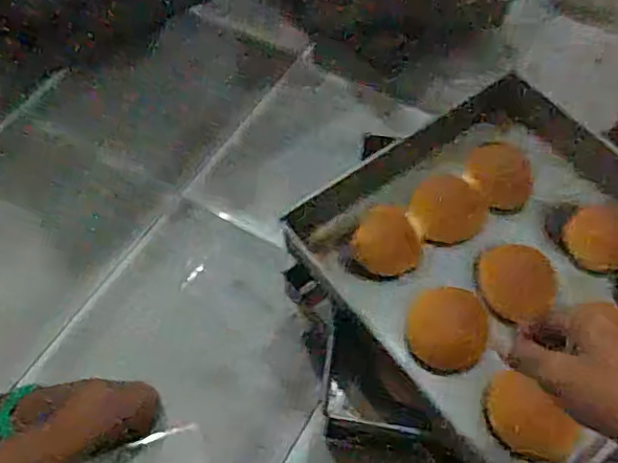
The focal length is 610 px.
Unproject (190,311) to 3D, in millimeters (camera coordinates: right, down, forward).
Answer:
(-217, 146, 1105)

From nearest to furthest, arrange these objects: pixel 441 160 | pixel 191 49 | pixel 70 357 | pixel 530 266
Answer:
1. pixel 530 266
2. pixel 441 160
3. pixel 70 357
4. pixel 191 49

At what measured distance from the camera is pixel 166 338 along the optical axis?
110.2cm

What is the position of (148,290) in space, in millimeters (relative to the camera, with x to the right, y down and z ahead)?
(-286, 105, 1078)

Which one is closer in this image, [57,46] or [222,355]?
[57,46]

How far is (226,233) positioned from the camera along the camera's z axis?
1122 millimetres

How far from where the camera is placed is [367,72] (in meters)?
1.179

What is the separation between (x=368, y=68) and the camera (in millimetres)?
1177

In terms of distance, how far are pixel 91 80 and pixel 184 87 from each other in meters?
0.167

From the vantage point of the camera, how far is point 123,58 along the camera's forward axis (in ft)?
3.415

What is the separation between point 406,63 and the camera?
1175 mm

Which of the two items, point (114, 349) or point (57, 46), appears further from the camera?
point (114, 349)

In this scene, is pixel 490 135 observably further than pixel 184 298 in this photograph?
No

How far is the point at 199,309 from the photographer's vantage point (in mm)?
1112

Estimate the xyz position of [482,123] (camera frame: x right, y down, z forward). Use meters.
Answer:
(0.243, -0.152, 0.849)

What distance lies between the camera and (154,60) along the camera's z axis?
1076 mm

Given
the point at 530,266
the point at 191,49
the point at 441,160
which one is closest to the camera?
the point at 530,266

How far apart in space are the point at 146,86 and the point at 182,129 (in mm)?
101

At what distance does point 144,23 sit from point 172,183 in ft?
0.940

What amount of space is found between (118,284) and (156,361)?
6.09 inches

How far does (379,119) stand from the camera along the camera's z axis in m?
1.197

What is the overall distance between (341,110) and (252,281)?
377 mm

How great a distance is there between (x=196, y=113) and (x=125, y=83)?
0.139 meters
